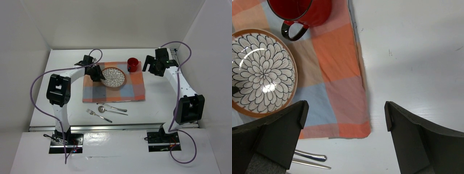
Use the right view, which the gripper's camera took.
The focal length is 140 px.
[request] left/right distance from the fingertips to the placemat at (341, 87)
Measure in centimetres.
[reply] 1.8 centimetres left
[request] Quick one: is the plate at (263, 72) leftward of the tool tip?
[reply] yes
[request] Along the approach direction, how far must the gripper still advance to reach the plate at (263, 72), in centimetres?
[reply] 17.5 centimetres
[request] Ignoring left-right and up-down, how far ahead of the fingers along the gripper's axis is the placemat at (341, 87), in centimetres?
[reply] 12.0 centimetres
